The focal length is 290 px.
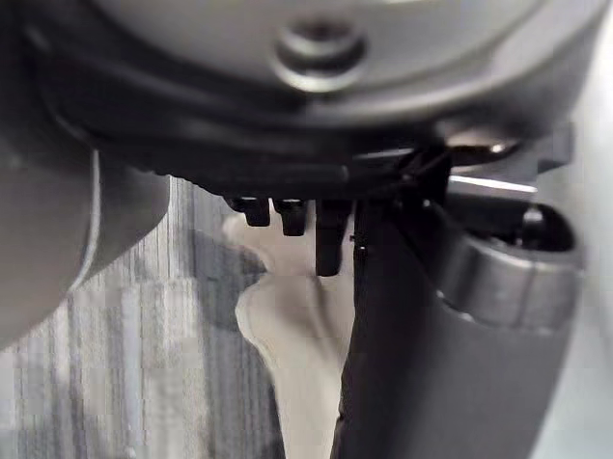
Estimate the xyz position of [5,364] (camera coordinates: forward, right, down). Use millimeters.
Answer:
(463, -491, 221)

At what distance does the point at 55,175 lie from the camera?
0.327 feet

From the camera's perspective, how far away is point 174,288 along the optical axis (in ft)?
1.722

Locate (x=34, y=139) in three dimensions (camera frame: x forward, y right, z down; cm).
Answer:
(8.8, -8.0, -2.7)

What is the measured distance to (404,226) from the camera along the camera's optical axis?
0.056 m

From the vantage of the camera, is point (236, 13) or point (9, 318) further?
point (9, 318)

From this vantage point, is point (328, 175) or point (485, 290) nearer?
point (485, 290)

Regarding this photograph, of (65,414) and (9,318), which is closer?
(9,318)

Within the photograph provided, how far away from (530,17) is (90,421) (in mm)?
692

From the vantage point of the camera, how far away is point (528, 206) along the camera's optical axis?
0.050m

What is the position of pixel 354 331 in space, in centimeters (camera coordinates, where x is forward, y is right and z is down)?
(6.9, 1.2, 2.5)

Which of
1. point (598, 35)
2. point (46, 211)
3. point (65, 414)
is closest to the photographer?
point (598, 35)

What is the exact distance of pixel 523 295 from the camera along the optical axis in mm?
41

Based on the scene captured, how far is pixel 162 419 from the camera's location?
490mm

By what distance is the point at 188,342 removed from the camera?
0.512 m

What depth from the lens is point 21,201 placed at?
92 millimetres

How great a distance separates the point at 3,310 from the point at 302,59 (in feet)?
0.431

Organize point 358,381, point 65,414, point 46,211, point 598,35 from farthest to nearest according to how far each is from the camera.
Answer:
point 65,414, point 46,211, point 358,381, point 598,35

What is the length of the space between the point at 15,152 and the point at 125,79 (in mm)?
67

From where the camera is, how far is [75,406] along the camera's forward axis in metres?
0.479

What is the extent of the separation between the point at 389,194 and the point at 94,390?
25.02 inches

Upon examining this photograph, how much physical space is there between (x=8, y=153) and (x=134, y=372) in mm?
541

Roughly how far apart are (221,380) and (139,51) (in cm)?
56.3
